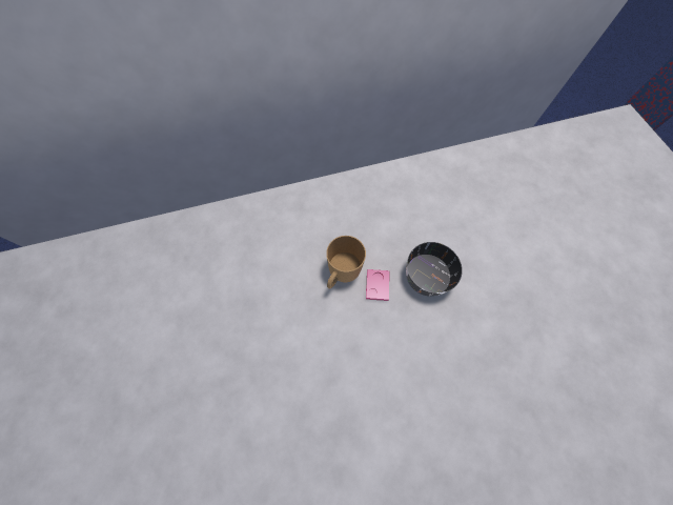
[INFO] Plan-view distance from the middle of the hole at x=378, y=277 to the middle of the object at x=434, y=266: 118 millimetres
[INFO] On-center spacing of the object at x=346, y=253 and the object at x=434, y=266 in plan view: 193 millimetres
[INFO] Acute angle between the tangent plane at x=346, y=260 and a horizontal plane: 0°
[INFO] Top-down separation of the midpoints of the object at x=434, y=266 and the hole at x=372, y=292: 139 millimetres
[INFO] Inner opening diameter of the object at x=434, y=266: 117 millimetres
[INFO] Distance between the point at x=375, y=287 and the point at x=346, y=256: 103 millimetres
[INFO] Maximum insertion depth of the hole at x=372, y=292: 3 millimetres
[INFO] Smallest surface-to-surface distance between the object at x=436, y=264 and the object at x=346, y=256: 93 millimetres
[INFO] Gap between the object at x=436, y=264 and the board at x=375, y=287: 37 millimetres
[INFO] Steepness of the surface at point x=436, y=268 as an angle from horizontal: 0°
